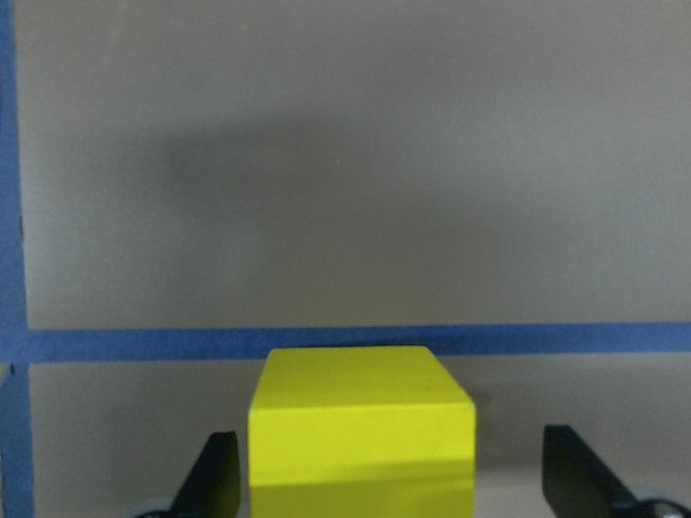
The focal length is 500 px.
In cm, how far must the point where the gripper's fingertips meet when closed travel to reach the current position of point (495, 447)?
3.6

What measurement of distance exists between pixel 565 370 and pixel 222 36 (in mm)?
151

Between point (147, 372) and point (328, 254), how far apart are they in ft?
0.221

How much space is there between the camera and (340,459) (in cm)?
10.8

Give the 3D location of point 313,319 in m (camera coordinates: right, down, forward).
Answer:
(-0.011, 0.019, 0.158)

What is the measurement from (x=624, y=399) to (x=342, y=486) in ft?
0.362

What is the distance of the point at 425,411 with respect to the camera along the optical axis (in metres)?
0.108

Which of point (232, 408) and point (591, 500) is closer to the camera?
point (591, 500)

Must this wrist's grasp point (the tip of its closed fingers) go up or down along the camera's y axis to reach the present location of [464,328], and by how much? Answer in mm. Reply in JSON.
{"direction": "up", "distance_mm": 36}

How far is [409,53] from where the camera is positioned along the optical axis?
0.153m

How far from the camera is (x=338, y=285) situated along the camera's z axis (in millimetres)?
158

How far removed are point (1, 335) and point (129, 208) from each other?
0.180ft

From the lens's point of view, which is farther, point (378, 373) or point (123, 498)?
point (123, 498)

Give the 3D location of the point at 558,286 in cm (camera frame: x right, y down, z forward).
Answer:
(6.8, 0.8, 16.2)

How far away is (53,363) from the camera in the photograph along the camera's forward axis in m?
0.154

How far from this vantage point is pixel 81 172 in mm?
150

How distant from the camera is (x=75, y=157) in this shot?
5.88 inches

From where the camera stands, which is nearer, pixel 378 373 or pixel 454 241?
pixel 378 373

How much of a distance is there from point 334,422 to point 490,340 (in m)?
0.074

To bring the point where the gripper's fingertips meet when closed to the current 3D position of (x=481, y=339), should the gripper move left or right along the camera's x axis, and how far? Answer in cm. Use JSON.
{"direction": "right", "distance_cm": 3.0}

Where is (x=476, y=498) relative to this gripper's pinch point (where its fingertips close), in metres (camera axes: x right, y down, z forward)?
(0.030, 0.021, 0.006)

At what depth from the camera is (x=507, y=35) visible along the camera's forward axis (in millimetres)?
155

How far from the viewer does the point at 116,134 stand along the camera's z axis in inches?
5.89

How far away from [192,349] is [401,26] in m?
0.118

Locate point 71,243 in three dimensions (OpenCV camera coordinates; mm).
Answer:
(-84, -5, 151)
